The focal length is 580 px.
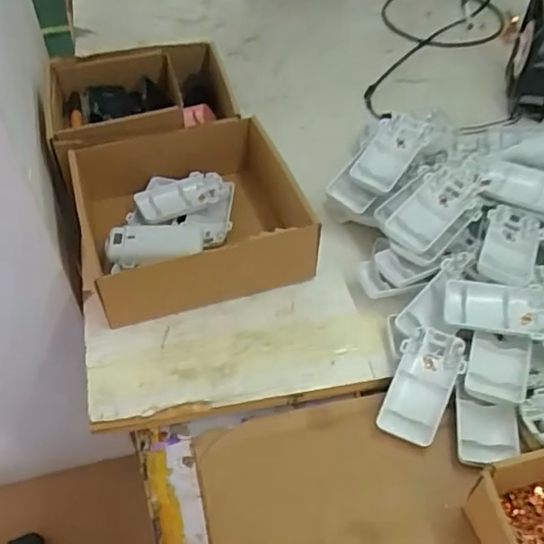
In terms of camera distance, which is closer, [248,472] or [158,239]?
[248,472]

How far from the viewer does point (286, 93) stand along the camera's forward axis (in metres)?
0.798

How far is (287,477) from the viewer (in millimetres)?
444

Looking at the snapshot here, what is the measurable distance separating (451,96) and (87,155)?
0.442 metres

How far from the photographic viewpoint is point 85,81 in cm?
72.3

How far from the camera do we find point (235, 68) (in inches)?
32.73

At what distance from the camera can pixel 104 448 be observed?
31.84 inches

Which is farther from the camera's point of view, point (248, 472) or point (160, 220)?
point (160, 220)

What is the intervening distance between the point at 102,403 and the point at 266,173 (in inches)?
11.53

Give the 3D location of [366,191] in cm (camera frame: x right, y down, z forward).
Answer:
(9.0, -7.5, 59.3)

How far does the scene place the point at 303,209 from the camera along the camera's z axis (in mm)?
632

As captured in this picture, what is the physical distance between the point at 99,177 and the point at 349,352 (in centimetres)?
32.3

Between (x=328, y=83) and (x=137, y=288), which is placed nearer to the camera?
(x=137, y=288)

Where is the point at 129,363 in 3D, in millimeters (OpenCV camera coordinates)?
(-128, 83, 499)

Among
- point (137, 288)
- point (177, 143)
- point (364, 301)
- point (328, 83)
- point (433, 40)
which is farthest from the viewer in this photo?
point (433, 40)

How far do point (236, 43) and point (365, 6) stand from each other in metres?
0.209

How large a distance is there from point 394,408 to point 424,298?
106 millimetres

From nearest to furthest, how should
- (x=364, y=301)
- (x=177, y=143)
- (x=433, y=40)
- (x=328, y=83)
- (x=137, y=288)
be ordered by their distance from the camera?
(x=137, y=288), (x=364, y=301), (x=177, y=143), (x=328, y=83), (x=433, y=40)

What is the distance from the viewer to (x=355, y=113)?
0.785m

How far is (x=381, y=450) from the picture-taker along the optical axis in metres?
0.455

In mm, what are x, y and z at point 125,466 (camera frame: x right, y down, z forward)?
(-232, 307, 863)

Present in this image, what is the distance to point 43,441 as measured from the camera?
76.6 cm

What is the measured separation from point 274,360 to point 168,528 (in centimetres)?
16.7
